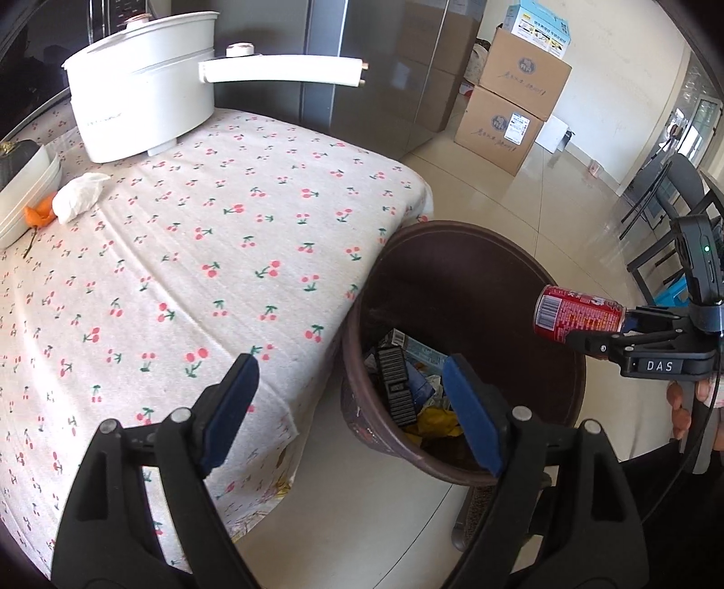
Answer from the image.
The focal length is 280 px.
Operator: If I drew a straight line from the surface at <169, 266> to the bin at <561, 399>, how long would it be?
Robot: About 37 cm apart.
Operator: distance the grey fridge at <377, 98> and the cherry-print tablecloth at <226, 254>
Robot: I'd say 48 cm.
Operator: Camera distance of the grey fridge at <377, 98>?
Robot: Its depth is about 47 cm.
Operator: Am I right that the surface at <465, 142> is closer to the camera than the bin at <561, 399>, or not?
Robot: Nope.
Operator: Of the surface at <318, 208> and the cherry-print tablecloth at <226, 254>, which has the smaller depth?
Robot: That would be the cherry-print tablecloth at <226, 254>.
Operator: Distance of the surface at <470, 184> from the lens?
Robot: It's roughly 86 cm from the lens.
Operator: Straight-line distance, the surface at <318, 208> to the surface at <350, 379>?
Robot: Just about 14 cm.
